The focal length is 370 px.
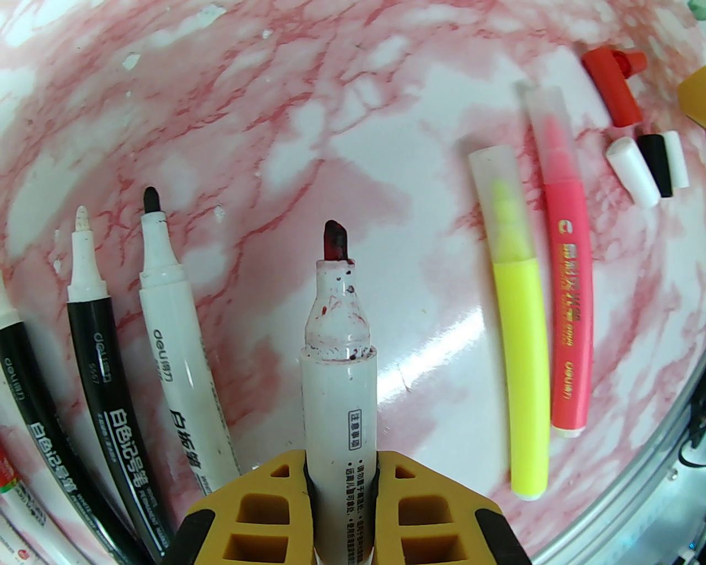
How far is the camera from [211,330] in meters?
0.102

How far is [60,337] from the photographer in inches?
3.64

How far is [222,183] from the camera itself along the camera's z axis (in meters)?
0.099

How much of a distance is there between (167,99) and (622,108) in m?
0.181

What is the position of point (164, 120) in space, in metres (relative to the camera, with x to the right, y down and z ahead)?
(-0.054, -0.049, 0.094)

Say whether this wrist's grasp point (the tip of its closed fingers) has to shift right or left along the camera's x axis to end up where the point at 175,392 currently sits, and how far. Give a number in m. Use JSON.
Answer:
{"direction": "left", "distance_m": 0.039}

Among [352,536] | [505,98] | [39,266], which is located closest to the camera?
[352,536]

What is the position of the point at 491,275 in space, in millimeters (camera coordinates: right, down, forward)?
(49, -3, 115)

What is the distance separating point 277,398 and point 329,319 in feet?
0.167

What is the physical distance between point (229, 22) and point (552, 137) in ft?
0.384

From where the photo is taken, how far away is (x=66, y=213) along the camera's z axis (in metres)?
0.090

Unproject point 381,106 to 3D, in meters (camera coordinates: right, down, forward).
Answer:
(0.012, -0.054, 0.105)

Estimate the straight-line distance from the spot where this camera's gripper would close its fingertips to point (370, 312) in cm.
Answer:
4.4

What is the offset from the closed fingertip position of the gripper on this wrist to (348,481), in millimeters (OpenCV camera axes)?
(6, -5, -23)

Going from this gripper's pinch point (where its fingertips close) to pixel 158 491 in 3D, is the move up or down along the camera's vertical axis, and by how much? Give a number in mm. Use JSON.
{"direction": "down", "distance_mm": 21}

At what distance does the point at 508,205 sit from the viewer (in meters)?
0.103

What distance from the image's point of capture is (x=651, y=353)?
13.9 cm

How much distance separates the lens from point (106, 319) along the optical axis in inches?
3.40

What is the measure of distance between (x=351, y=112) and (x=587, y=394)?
13.1 centimetres

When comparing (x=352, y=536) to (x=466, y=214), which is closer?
(x=352, y=536)

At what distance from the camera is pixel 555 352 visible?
0.123 meters

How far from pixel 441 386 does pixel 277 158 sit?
0.087 meters

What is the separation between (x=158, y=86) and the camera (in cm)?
9.2

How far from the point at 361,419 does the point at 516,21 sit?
159mm

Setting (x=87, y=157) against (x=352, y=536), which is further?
(x=87, y=157)

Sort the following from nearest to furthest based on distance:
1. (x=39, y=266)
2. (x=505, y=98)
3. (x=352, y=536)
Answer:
(x=352, y=536) < (x=39, y=266) < (x=505, y=98)
